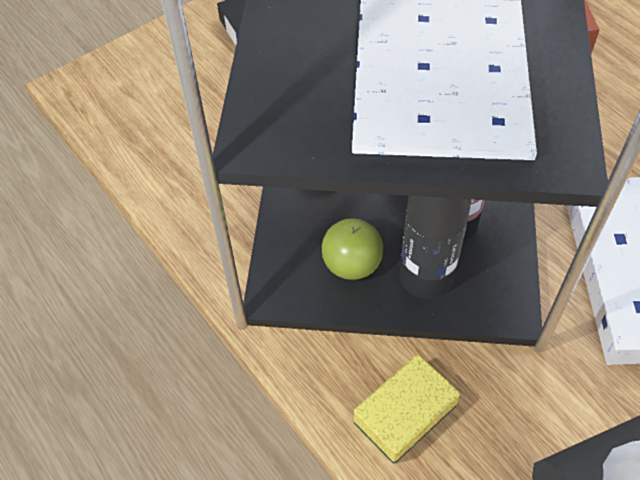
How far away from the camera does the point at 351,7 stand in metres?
0.762

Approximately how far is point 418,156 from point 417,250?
16.5 cm

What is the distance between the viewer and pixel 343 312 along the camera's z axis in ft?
2.839

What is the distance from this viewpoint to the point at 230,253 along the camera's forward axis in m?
0.750

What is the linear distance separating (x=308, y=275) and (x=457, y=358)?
0.605 ft

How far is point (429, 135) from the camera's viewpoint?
0.659 m

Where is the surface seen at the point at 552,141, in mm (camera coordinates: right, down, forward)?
(192, -81, 665)

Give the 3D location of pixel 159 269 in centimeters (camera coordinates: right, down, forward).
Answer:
(-33.4, 6.1, 167.7)

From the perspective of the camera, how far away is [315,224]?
930mm

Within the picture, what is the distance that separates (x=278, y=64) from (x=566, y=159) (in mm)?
263

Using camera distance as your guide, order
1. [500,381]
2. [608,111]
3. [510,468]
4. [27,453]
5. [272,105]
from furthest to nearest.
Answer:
[27,453] → [608,111] → [500,381] → [510,468] → [272,105]

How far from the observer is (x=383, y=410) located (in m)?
0.784

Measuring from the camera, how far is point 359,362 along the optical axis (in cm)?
84.9

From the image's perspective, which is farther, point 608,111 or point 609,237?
point 608,111

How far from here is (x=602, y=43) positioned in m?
1.106

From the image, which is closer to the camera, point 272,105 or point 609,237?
point 272,105

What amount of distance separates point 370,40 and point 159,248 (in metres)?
0.366
